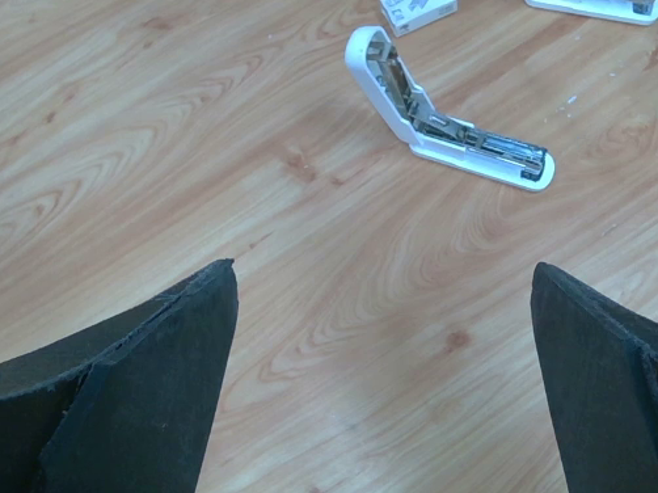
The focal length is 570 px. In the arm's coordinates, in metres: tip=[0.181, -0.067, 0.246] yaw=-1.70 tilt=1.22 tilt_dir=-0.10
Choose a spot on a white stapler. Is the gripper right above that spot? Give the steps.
White stapler: at (445, 139)
Where the gripper would land: (417, 350)
Offset right in the picture ≈ 0.021 m
Offset up in the picture ≈ 0.139 m
Picture right, in the arm's axes = (cos(yaw), sin(yaw)) = (cos(-1.70), sin(-1.70)) = (-0.129, -0.992)
Picture up, in the arm's axes = (-sin(yaw), cos(yaw)) = (0.992, -0.129)
Move = offset right × picture right + offset up × picture up = 0.021 × (-0.129, -0.992) + 0.139 × (0.992, -0.129) = (0.135, -0.039) m
Target = tip + move = (0.181, -0.067) + (0.135, -0.039) = (0.316, -0.106) m
Distance to move = √(0.135² + (-0.039)²) = 0.141 m
Lined up (within 0.02 m)? 0.141 ≥ 0.02, so no
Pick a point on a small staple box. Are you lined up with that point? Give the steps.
Small staple box: at (417, 4)
Where the gripper would land: (417, 350)
Offset right in the picture ≈ 0.004 m
Offset up in the picture ≈ 0.260 m
Picture right, in the arm's axes = (cos(yaw), sin(yaw)) = (cos(-1.70), sin(-1.70)) = (-0.129, -0.992)
Picture up, in the arm's axes = (-sin(yaw), cos(yaw)) = (0.992, -0.129)
Move = offset right × picture right + offset up × picture up = 0.004 × (-0.129, -0.992) + 0.260 × (0.992, -0.129) = (0.257, -0.038) m
Target = tip + move = (0.181, -0.067) + (0.257, -0.038) = (0.438, -0.105) m
Distance to move = √(0.257² + (-0.038)²) = 0.260 m
Lined up (within 0.02 m)? 0.260 ≥ 0.02, so no
